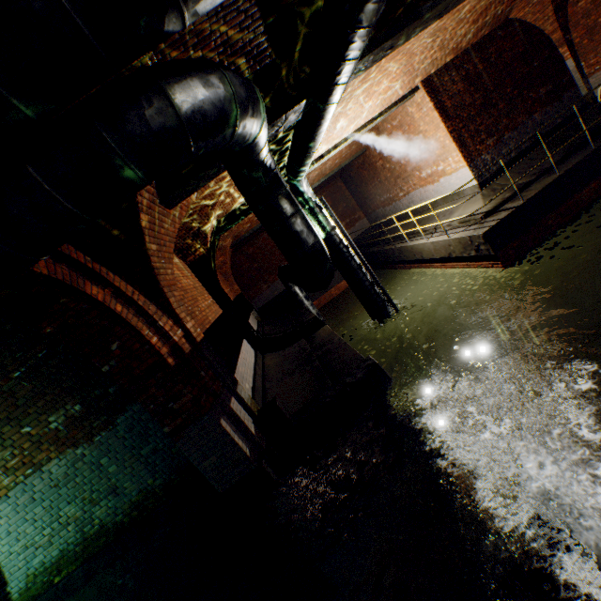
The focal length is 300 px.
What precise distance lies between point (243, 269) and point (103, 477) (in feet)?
50.1

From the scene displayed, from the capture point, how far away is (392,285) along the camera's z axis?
16.8 metres

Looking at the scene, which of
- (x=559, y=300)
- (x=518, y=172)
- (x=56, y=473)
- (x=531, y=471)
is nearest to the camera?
(x=56, y=473)

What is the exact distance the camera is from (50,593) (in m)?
4.80

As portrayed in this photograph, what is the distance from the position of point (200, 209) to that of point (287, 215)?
4.37 m

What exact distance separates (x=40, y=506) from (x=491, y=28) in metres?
16.4

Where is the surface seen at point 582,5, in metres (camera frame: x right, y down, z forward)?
(8.55, -8.95, 9.10)

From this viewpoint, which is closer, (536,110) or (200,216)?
(200,216)

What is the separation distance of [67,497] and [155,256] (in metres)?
4.09

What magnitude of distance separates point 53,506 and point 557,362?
1186 cm

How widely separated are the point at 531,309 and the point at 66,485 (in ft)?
36.6

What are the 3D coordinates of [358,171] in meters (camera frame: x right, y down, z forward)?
(3.22, -7.20, 16.75)

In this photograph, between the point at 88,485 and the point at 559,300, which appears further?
the point at 559,300

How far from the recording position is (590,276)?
8.55m

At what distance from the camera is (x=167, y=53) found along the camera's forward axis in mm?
2803

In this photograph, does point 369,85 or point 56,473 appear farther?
point 369,85

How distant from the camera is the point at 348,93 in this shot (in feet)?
23.6

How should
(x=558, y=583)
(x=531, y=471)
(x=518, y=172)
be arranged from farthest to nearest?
(x=518, y=172) → (x=531, y=471) → (x=558, y=583)

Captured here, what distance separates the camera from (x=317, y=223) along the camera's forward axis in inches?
378

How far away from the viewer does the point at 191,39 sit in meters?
2.84

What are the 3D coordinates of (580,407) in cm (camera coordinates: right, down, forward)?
(706, 268, 757)

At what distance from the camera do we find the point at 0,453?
451cm

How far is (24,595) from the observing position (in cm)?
486
